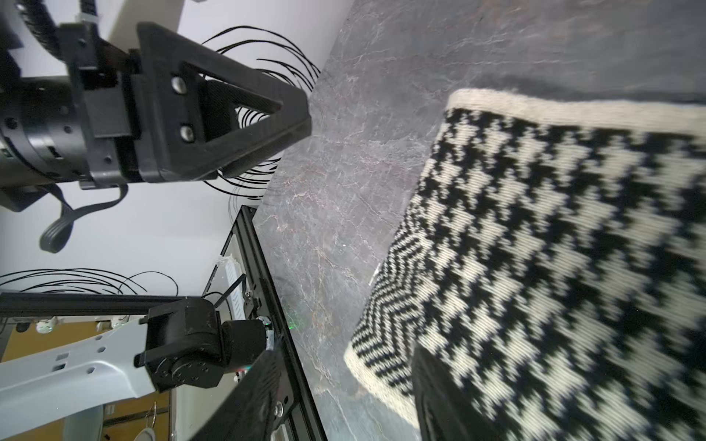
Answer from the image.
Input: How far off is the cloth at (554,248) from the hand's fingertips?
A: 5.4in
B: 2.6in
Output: A
